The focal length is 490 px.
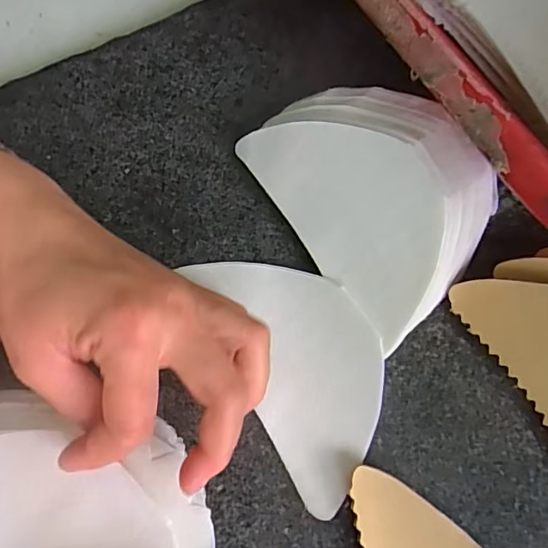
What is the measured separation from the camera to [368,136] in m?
0.270

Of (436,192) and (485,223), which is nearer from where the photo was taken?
(436,192)

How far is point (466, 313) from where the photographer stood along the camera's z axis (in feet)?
0.876

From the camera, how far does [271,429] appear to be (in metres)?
0.253

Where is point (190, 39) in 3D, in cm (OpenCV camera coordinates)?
(-5.7, -15.9, 33.4)

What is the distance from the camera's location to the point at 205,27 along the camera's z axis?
1.109 feet

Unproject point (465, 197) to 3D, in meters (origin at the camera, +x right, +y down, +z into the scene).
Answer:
(0.105, -0.042, 0.271)

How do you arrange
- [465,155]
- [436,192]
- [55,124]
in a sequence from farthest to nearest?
[55,124] → [465,155] → [436,192]

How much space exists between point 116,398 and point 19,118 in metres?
0.213

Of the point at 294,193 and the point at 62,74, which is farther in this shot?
the point at 62,74

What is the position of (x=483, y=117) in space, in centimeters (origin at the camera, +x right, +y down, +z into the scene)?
(10.1, -7.5, 23.8)

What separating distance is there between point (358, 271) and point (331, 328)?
3.4 cm

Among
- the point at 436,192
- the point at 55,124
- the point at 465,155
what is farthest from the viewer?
the point at 55,124

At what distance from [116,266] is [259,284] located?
0.298 feet

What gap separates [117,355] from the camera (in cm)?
18.9

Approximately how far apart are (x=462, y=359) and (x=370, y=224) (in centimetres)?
8.9

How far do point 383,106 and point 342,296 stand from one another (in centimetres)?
11.5

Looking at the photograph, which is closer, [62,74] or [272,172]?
[272,172]

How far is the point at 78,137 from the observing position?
1.014 feet

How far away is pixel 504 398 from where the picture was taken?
263 mm

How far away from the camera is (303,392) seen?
258mm

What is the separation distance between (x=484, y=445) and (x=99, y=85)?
313mm

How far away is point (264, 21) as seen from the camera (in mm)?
338
